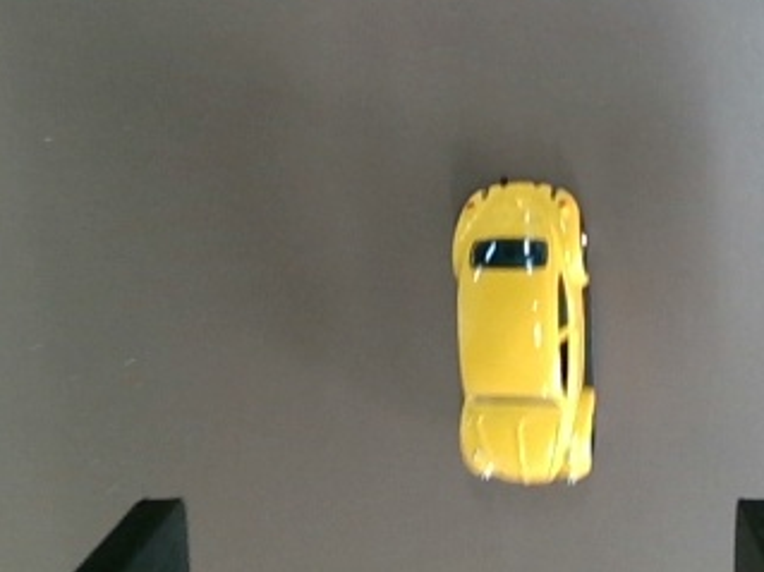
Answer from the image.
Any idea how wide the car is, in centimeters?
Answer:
4.5 cm
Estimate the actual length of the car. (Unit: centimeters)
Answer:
10.3 cm
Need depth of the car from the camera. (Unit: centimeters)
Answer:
30.2 cm
